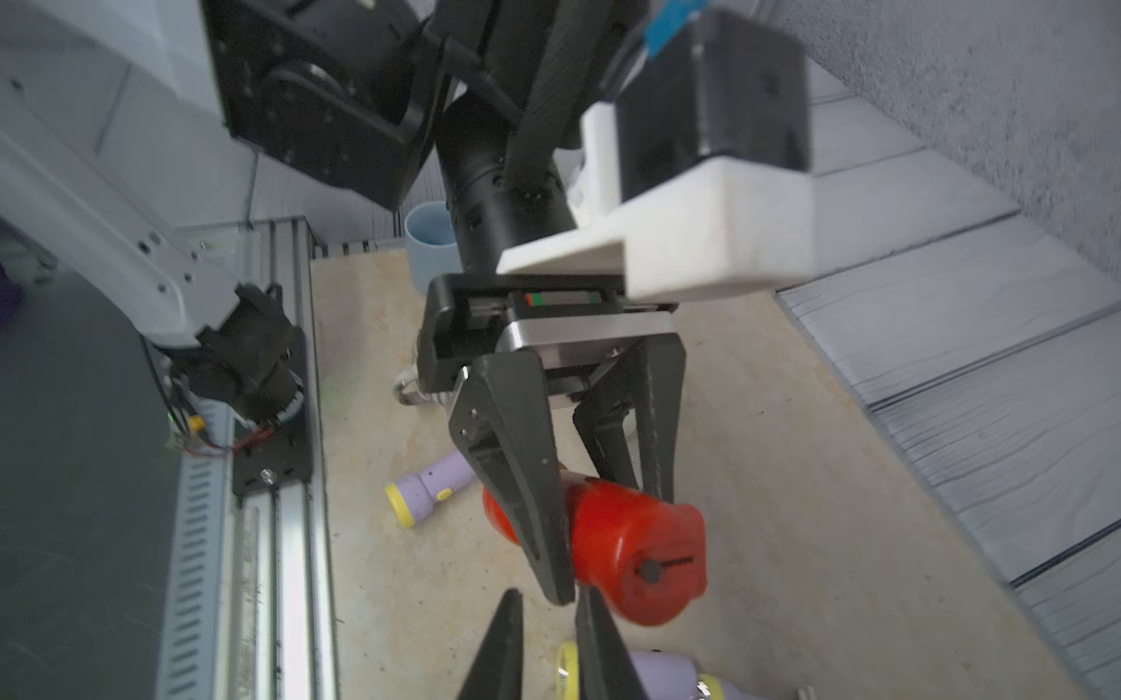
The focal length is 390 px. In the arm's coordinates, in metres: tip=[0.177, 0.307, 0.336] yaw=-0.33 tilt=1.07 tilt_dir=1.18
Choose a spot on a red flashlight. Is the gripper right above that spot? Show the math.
Red flashlight: at (636, 535)
Where the gripper would land: (511, 645)
Gap right in the picture ≈ 0.024 m
Gap up in the picture ≈ 0.016 m
Picture right, in the arm's axes = (cos(yaw), sin(yaw)) = (cos(-0.33), sin(-0.33)) = (0.946, -0.324)
Picture up, in the arm's axes = (-sin(yaw), cos(yaw)) = (0.324, 0.946)
Move = gap right * picture right + gap up * picture up = 0.024 * (0.946, -0.324) + 0.016 * (0.324, 0.946) = (0.028, 0.007) m
Goal = tip + move = (0.177, 0.307) + (0.028, 0.007) = (0.205, 0.314) m
Length of the move = sqrt(0.028^2 + 0.007^2) = 0.029 m
Lined up (within 0.02 m)? 0.029 >= 0.02, so no
